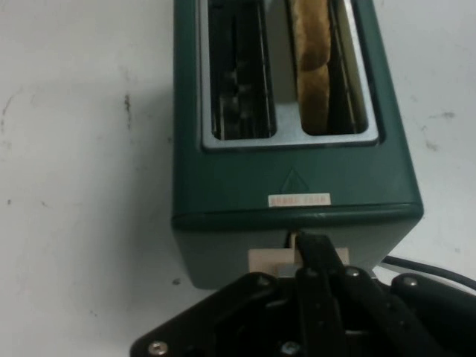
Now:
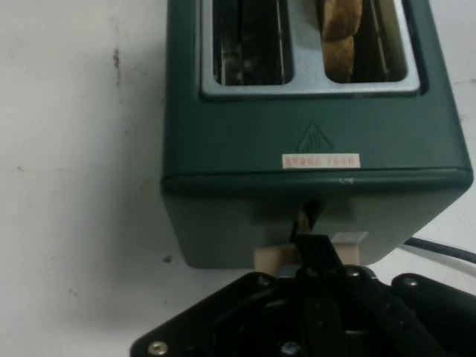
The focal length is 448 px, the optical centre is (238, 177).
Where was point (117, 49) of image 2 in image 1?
[127, 95]
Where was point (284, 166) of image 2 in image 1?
[270, 205]
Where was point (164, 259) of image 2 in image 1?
[173, 282]
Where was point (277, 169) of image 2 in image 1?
[264, 207]
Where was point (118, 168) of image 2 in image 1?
[130, 201]
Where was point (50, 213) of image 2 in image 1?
[70, 242]
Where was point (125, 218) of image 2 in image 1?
[137, 246]
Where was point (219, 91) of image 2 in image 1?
[217, 144]
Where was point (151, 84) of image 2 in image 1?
[158, 125]
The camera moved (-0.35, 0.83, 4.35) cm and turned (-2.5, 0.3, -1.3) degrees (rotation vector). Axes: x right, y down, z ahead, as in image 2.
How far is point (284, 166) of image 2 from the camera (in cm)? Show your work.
Match in image 1: (270, 205)
Lens distortion: small
Corrected for the turn = (270, 205) rotated by (2.5, -0.3, 1.3) degrees = (267, 186)
Shift in y = 186 - 166 = 20 px
Pixels from centre = 186 - 177 = 9 px
Depth = (focal length * move down - pixels from centre * move ahead) / shift = (448 * 0.83 - 9 * 4.35) / 20 = (371.84 - 39.15) / 20 = 332.69 / 20 = 16.6 cm
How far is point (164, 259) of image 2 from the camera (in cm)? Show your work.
Match in image 1: (173, 282)
Lens distortion: small
Corrected for the turn = (173, 282) rotated by (2.5, -0.3, 1.3) degrees = (169, 260)
Shift in x = 169 - 164 = 5 px, too small to triangulate
Depth by eye ≈ 31.4 cm
